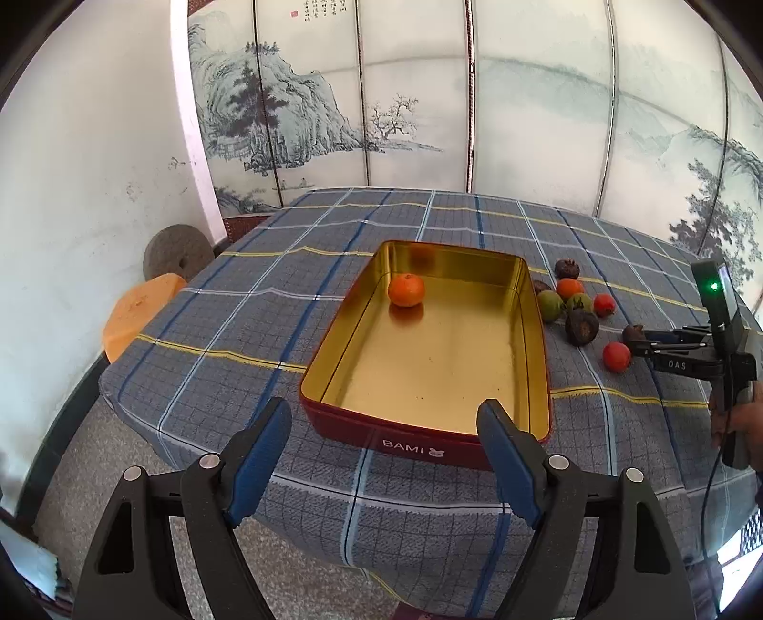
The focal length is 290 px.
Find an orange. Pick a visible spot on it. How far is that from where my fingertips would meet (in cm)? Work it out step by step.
Where the fingertips would meet: pixel (382, 399), depth ≈ 13.1 cm
Orange: pixel (406, 289), depth ≈ 31.0 cm
Forward = object depth - fingertip depth = 31.0 - 13.1 = 17.9 cm
Right of the fingertips ≈ 2.5 cm
Down from the fingertips ≈ -7.0 cm
Straight-line distance = sqrt(forward^2 + right^2 + down^2) = sqrt(17.9^2 + 2.5^2 + (-7.0)^2) = 19.4 cm
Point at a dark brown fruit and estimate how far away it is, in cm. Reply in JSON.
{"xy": [581, 325], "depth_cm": 25.9}
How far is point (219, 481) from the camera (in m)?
0.062
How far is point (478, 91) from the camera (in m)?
0.689
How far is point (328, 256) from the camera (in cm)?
42.9
